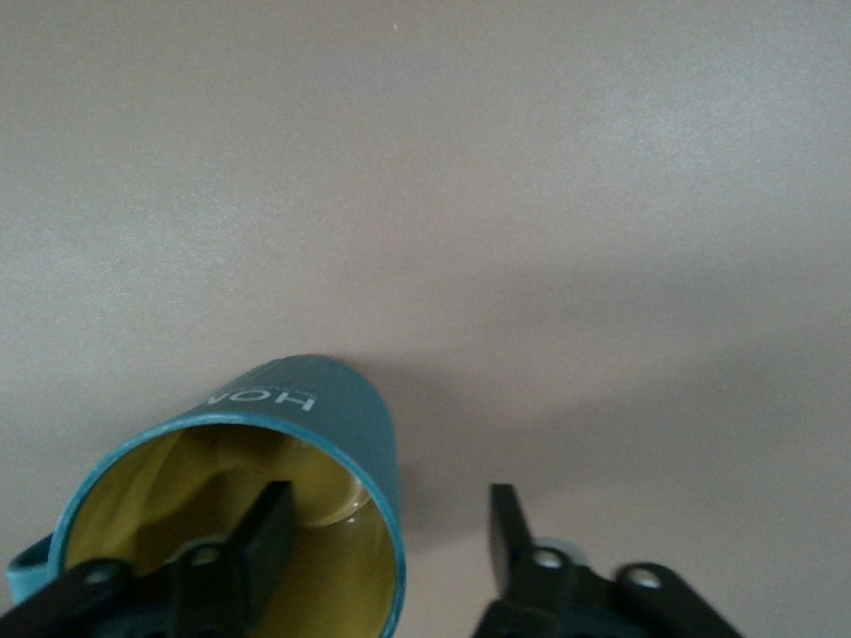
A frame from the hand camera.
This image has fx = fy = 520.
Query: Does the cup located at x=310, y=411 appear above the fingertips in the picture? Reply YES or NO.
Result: YES
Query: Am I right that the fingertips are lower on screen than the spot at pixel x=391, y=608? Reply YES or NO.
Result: NO
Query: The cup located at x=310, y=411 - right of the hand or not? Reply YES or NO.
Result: NO
